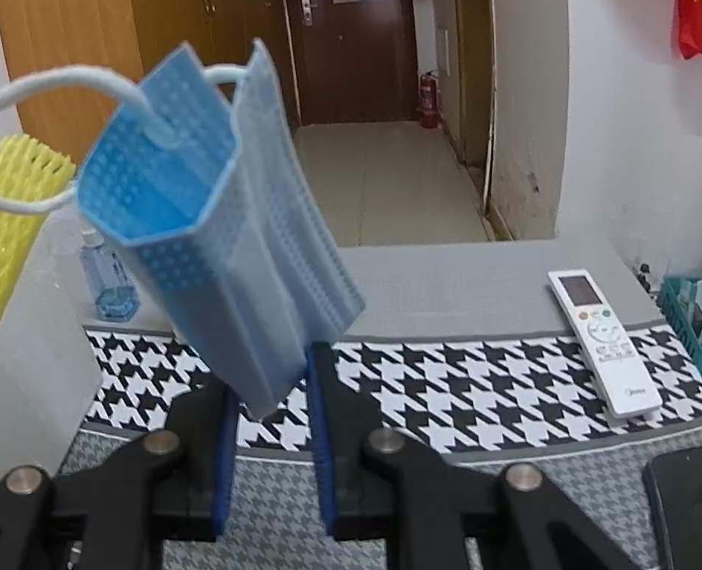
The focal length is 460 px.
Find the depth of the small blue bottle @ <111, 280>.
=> 421 millimetres
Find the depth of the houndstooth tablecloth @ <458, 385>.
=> 355 millimetres
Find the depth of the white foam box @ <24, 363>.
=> 245 millimetres
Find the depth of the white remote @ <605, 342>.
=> 348 millimetres
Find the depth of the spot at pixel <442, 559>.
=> 55 millimetres
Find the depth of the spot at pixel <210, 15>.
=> 1711 millimetres
